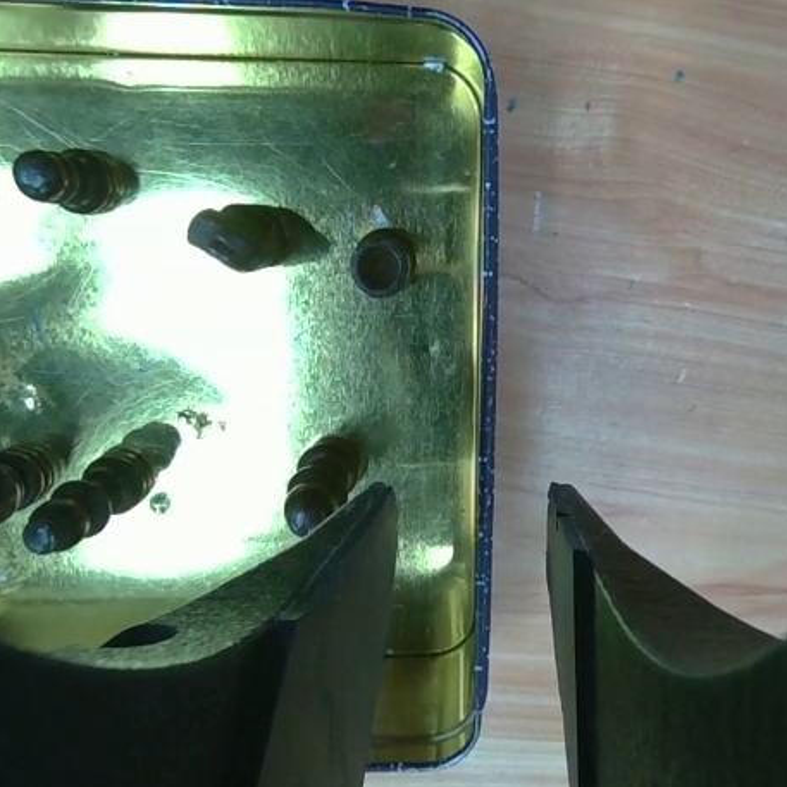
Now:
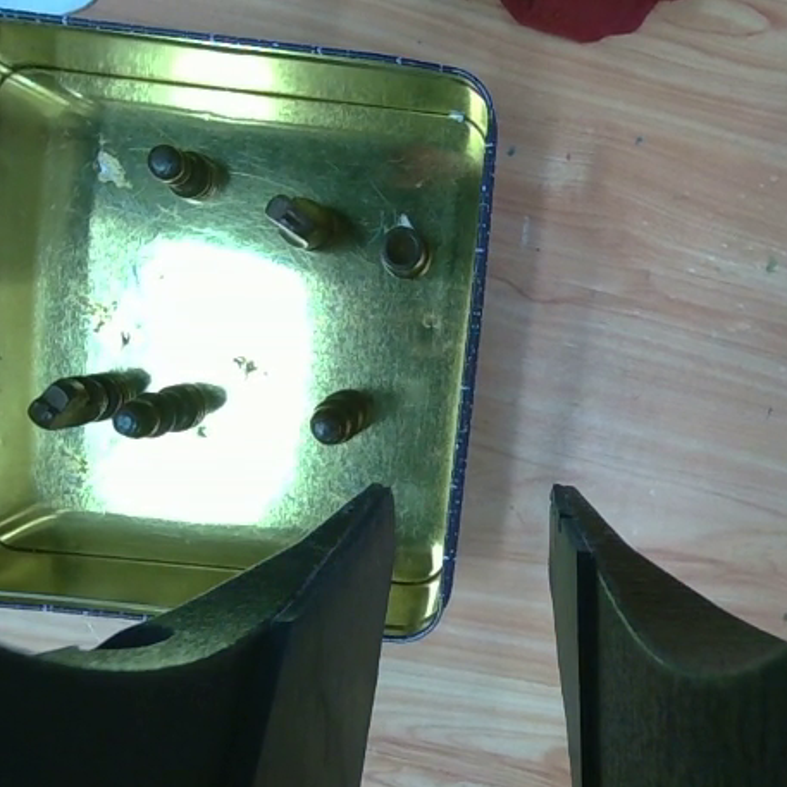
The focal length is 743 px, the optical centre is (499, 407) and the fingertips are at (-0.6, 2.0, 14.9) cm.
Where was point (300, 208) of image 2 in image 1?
[234, 227]
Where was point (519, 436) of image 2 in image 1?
[550, 470]
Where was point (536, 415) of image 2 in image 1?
[569, 443]
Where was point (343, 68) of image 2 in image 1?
[271, 18]
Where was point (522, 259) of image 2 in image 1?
[537, 248]
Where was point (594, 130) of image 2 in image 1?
[620, 65]
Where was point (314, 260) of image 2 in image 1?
[265, 279]
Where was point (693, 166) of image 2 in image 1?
[752, 104]
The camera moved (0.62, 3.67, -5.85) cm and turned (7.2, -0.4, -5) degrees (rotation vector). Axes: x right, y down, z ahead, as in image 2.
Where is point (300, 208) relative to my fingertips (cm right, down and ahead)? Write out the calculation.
Match in image 1: (234, 227)
Lens distortion: small
Corrected for the turn = (234, 227) rotated by (-7.2, 0.4, 5) degrees = (258, 302)
Shift in y = 302 − 208 = 94 px
Pixels from centre = 302 − 407 = -105 px
Depth = (focal length × move down − pixels from centre × move ahead) ÷ shift = (743 × 3.67 − (-105) × (-5.85)) ÷ 94 = (2726.81 − 614.25) ÷ 94 = 2112.56 ÷ 94 = 22.5 cm
Right of the camera = (x − centre x) × depth ÷ focal length = (300 − 499) × 22.5 ÷ 743 = -6.0 cm
Down from the camera = (y − centre y) × depth ÷ focal length = (208 − 407) × 22.5 ÷ 743 = -6.0 cm
Offset = (right, down, depth) − fingertips = (-6.0, -6.0, 22.5) − (-0.6, 2.0, 14.9) = (-5.4, -8.0, 7.6) cm
Is that point where the fingertips would close? no
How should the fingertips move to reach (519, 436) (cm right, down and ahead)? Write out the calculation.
Match in image 1: (550, 470)
Lens distortion: small
Corrected for the turn = (550, 470) rotated by (-7.2, 0.4, 5) degrees = (546, 570)
Shift in y = 570 − 436 = 134 px
Pixels from centre = 570 − 407 = 163 px
Depth = (focal length × move down − pixels from centre × move ahead) ÷ shift = (743 × 3.67 − 163 × (-5.85)) ÷ 134 = (2726.81 − (-953.55)) ÷ 134 = 3680.36 ÷ 134 = 27.5 cm
Right of the camera = (x − centre x) × depth ÷ focal length = (519 − 499) × 27.5 ÷ 743 = 0.7 cm
Down from the camera = (y − centre y) × depth ÷ focal length = (436 − 407) × 27.5 ÷ 743 = 1.1 cm
Offset = (right, down, depth) − fingertips = (0.7, 1.1, 27.5) − (-0.6, 2.0, 14.9) = (1.3, -0.9, 12.6) cm
Is that point where the fingertips would close? no
